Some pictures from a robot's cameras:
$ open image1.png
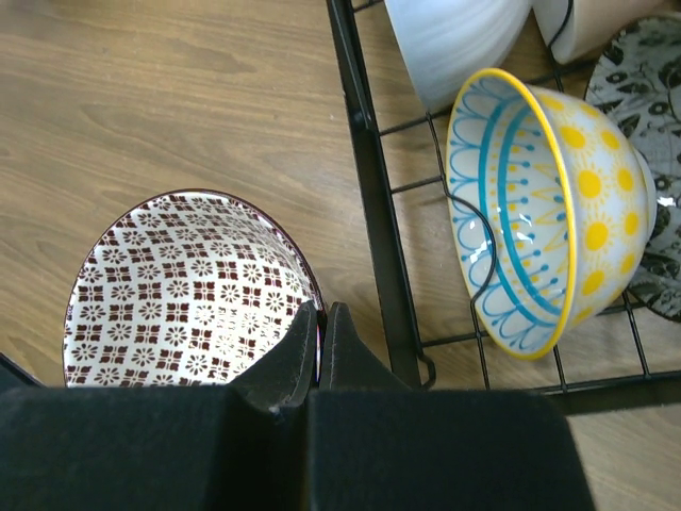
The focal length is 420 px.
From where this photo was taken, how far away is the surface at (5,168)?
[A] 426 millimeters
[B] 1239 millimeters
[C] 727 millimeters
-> A
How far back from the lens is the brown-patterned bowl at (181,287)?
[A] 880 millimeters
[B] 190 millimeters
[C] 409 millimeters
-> B
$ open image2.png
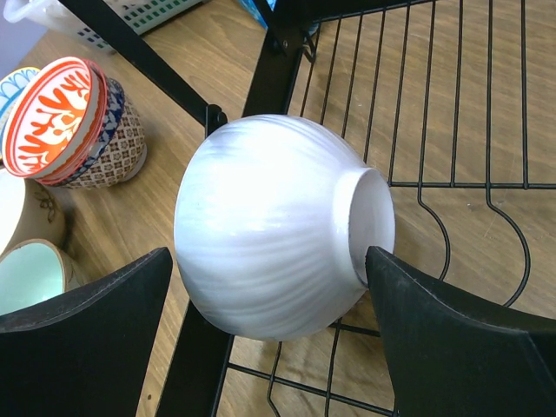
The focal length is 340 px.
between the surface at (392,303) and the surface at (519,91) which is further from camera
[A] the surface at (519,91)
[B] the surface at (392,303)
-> A
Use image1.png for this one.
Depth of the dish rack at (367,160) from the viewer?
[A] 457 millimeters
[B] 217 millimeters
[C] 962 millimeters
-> B
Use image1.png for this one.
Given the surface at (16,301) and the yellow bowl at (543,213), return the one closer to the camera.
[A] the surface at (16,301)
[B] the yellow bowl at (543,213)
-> B
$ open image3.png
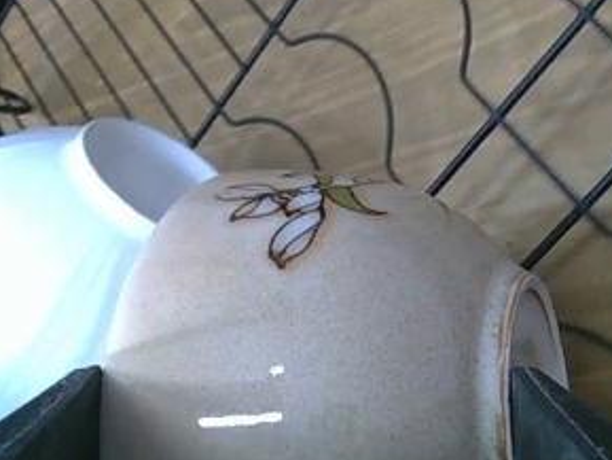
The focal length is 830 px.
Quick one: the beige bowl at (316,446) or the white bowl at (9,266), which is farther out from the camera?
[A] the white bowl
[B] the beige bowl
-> A
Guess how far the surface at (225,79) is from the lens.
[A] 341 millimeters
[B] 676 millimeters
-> A
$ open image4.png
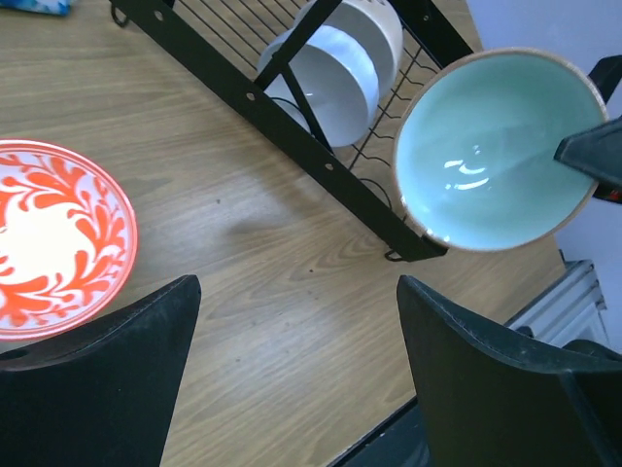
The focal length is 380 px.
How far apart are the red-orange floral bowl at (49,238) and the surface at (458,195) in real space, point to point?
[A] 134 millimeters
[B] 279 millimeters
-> B
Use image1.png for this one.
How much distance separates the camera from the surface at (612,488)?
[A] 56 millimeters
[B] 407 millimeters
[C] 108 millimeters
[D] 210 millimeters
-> D
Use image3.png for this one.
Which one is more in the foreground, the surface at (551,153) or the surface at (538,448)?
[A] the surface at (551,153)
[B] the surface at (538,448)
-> B
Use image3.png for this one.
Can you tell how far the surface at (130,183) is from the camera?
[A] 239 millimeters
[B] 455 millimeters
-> A
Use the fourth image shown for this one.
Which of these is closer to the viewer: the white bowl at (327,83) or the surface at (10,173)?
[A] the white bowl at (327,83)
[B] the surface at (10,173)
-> B
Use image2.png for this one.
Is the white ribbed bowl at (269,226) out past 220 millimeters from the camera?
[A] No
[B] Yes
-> A
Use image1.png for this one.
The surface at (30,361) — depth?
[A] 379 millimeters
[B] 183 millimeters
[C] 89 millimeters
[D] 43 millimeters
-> A
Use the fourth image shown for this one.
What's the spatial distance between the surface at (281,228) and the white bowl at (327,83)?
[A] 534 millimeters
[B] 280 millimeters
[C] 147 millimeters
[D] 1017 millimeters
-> C
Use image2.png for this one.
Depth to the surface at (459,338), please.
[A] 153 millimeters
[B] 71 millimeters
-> B
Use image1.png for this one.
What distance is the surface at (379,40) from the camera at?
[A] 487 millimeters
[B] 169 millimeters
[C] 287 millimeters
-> C
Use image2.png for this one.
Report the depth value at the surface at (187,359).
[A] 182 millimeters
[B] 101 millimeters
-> A
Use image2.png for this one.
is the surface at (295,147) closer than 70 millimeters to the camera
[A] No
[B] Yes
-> A
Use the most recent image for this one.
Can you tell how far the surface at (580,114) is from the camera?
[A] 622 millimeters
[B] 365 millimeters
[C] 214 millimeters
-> C
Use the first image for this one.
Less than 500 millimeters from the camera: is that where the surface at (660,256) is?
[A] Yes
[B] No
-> A
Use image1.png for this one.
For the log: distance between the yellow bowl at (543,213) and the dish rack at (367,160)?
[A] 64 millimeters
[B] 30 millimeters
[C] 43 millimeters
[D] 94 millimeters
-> D
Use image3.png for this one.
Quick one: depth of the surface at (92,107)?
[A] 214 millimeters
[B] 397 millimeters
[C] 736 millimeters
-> B
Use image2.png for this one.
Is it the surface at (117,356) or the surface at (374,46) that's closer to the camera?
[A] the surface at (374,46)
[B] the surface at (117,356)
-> B
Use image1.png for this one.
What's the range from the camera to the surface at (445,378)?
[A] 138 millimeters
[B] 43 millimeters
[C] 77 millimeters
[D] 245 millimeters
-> D
